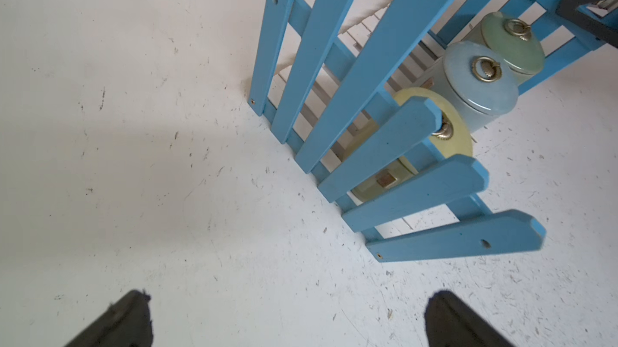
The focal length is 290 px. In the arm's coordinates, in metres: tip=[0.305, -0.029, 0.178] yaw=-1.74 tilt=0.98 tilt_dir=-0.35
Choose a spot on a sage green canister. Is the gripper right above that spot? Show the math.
Sage green canister: at (500, 32)
Spot straight below the gripper: (239, 305)
Gap right in the image ≈ 0.241 m
Gap up in the image ≈ 0.235 m
Image right, in the arm's axes = (cos(yaw), sin(yaw)) = (cos(-1.74), sin(-1.74)) = (-0.168, -0.986)
Image up, in the arm's axes = (-sin(yaw), cos(yaw)) = (0.986, -0.168)
Move = gap right × image right + gap up × image up = 0.241 × (-0.168, -0.986) + 0.235 × (0.986, -0.168) = (0.191, -0.277) m
Goal = tip + move = (0.305, -0.029) + (0.191, -0.277) = (0.496, -0.306) m
Length of the move = √(0.191² + (-0.277)²) = 0.336 m
Lined up (within 0.02 m)? 0.336 ≥ 0.02, so no
